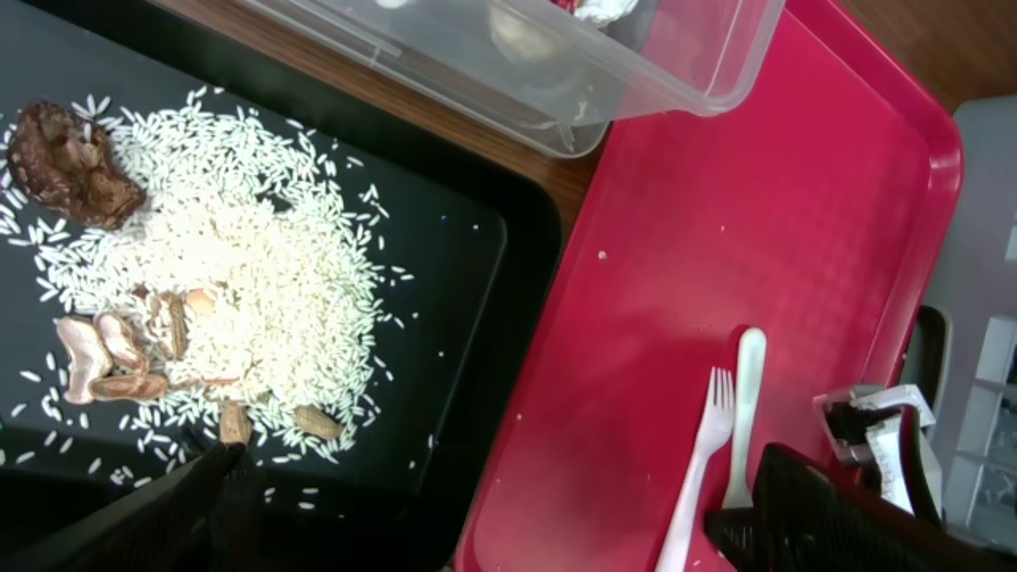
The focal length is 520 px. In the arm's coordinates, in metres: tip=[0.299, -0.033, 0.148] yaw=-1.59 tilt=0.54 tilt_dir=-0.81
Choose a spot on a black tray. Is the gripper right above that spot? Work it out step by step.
Black tray: at (386, 518)
Where the gripper would land: (376, 332)
Error right in the image ≈ 0.003 m
Error up in the image ≈ -0.093 m
Image right, in the arm's axes = (cos(yaw), sin(yaw)) = (cos(-1.59), sin(-1.59)) = (-0.019, -1.000)
Image up, in the arm's axes = (-sin(yaw), cos(yaw)) = (1.000, -0.019)
Move = error right × image right + error up × image up = 0.003 × (-0.019, -1.000) + (-0.093) × (1.000, -0.019) = (-0.093, -0.001) m
New position = tip + move = (0.299, -0.033) + (-0.093, -0.001) = (0.206, -0.034) m
Length of the move = √((-0.093)² + (-0.001)²) = 0.093 m
Lined up (within 0.02 m)? 0.093 ≥ 0.02, so no
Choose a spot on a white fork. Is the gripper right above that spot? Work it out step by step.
White fork: at (719, 412)
Where the gripper would land: (376, 332)
Error right in the image ≈ 0.212 m
Error up in the image ≈ -0.065 m
Image right, in the arm's axes = (cos(yaw), sin(yaw)) = (cos(-1.59), sin(-1.59)) = (-0.019, -1.000)
Image up, in the arm's axes = (-sin(yaw), cos(yaw)) = (1.000, -0.019)
Move = error right × image right + error up × image up = 0.212 × (-0.019, -1.000) + (-0.065) × (1.000, -0.019) = (-0.069, -0.211) m
New position = tip + move = (0.299, -0.033) + (-0.069, -0.211) = (0.230, -0.244) m
Length of the move = √((-0.069)² + (-0.211)²) = 0.222 m
Lined up (within 0.02 m)? 0.222 ≥ 0.02, so no
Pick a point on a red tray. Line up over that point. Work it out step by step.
Red tray: at (768, 212)
Where the gripper would land: (376, 332)
Error right in the image ≈ 0.248 m
Error up in the image ≈ 0.063 m
Image right, in the arm's axes = (cos(yaw), sin(yaw)) = (cos(-1.59), sin(-1.59)) = (-0.019, -1.000)
Image up, in the arm's axes = (-sin(yaw), cos(yaw)) = (1.000, -0.019)
Move = error right × image right + error up × image up = 0.248 × (-0.019, -1.000) + 0.063 × (1.000, -0.019) = (0.058, -0.249) m
New position = tip + move = (0.299, -0.033) + (0.058, -0.249) = (0.357, -0.282) m
Length of the move = √(0.058² + (-0.249)²) = 0.256 m
Lined up before moving (within 0.02 m)? 0.256 ≥ 0.02, so no
